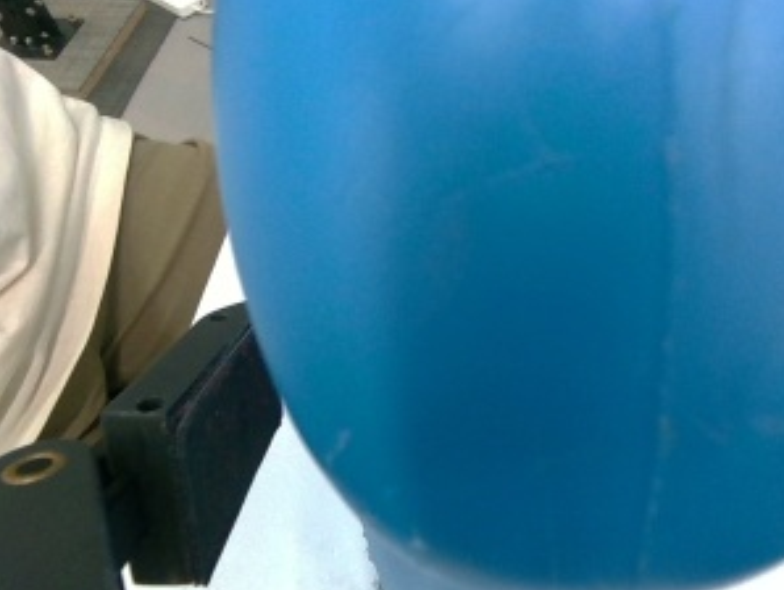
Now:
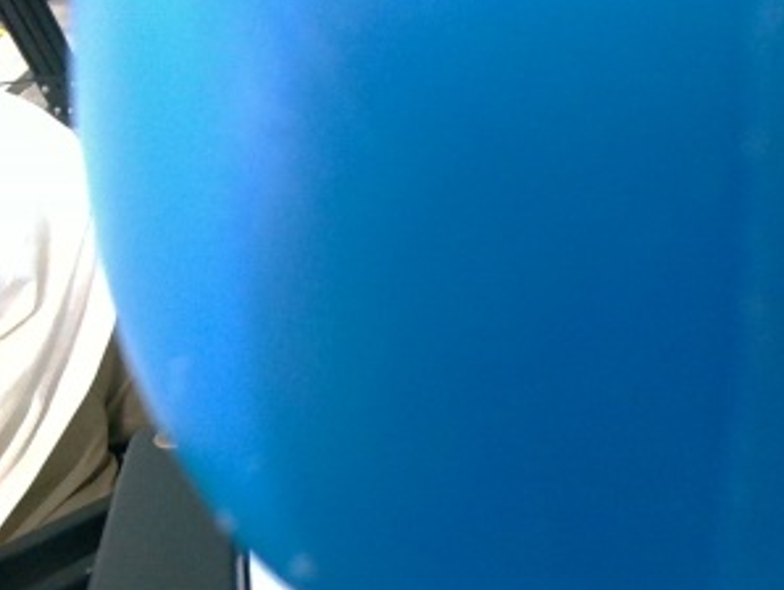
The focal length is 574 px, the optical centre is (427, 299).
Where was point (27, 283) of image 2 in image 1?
[20, 239]
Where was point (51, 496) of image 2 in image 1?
[59, 442]
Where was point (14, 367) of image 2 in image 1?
[15, 322]
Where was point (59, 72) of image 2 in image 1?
out of view
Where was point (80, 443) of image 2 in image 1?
[82, 392]
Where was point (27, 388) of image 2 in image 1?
[29, 342]
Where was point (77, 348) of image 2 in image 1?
[73, 302]
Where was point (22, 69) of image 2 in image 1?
out of view
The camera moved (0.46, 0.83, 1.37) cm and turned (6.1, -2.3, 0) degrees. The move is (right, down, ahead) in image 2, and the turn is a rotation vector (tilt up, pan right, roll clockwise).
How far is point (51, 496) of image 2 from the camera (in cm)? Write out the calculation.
In image 1: (59, 442)
Lens distortion: small
Without the rotation = (59, 442) rotated by (-6.1, 2.3, 0) degrees = (79, 504)
Disparity in x = 79 − 51 = 28 px
Pixels from centre = 79 − 427 = -348 px
Depth = (focal length × move right − pixels from centre × move ahead) ÷ disparity = (574 × 0.46 − (-348) × 1.37) ÷ 28 = (264.04 − (-476.76)) ÷ 28 = 740.8 ÷ 28 = 26.5 cm
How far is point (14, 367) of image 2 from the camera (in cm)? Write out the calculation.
In image 1: (15, 322)
Lens distortion: small
Without the rotation = (15, 322) rotated by (-6.1, 2.3, 0) degrees = (45, 382)
Disparity in x = 45 − 14 = 31 px
Pixels from centre = 45 − 427 = -382 px
Depth = (focal length × move right − pixels from centre × move ahead) ÷ disparity = (574 × 0.46 − (-382) × 1.37) ÷ 31 = (264.04 − (-523.34)) ÷ 31 = 787.38 ÷ 31 = 25.4 cm
